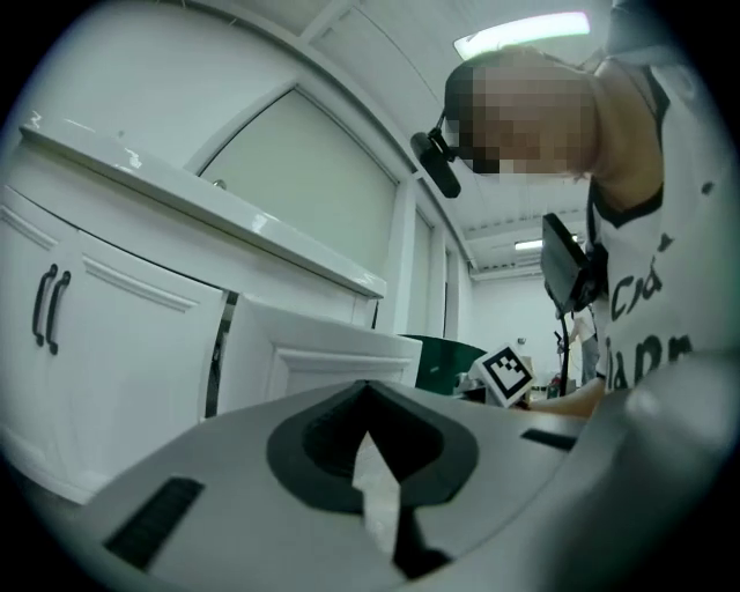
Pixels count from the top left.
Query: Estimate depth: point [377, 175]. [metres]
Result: approx. 1.709 m
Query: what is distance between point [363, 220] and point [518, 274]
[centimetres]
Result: approx. 371.8 cm
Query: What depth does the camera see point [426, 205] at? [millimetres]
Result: approx. 2250 mm
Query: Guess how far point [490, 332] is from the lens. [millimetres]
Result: approx. 3279 mm
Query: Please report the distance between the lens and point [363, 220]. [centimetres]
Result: approx. 149.2 cm
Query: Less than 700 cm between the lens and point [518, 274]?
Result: yep
